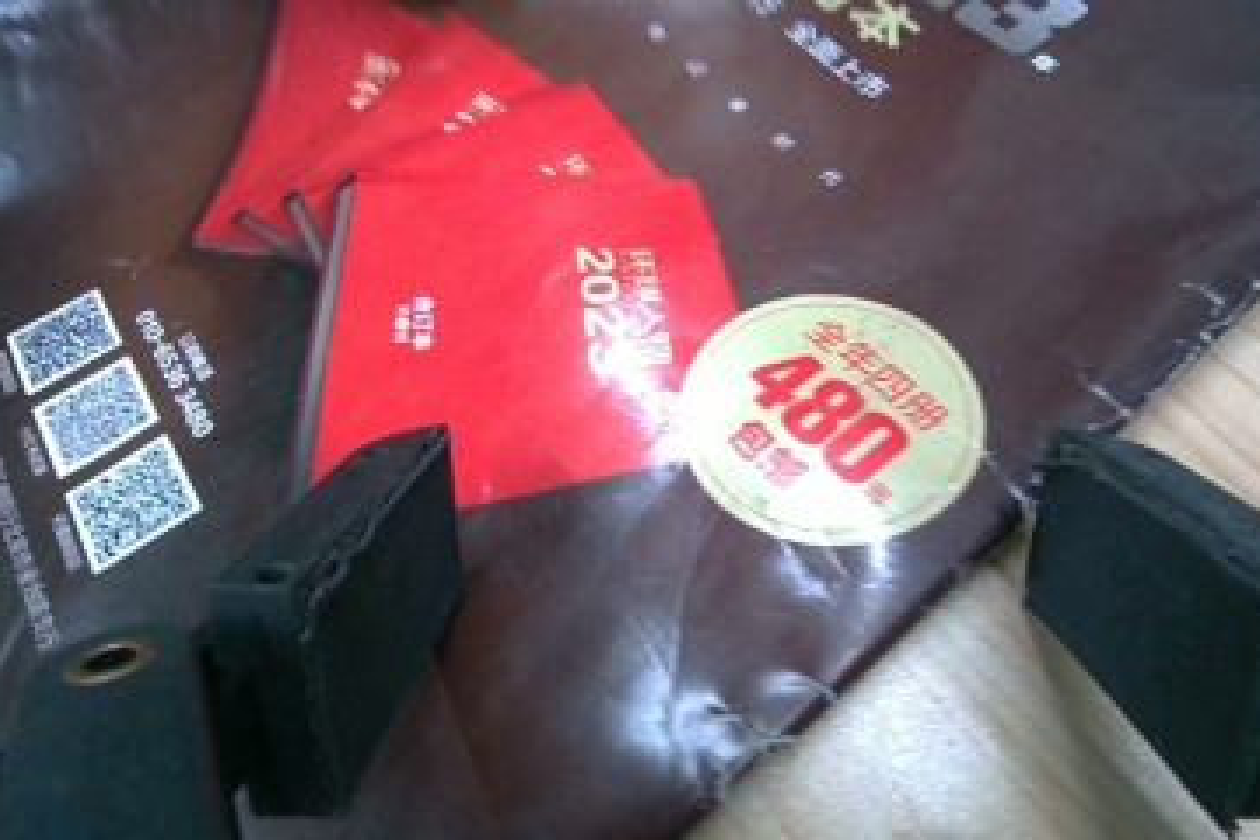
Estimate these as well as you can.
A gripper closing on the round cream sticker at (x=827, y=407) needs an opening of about 4 centimetres.
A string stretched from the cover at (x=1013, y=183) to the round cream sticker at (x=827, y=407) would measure 6 centimetres.
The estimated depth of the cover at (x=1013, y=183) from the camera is 13 centimetres.
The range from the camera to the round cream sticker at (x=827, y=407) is 11 centimetres.
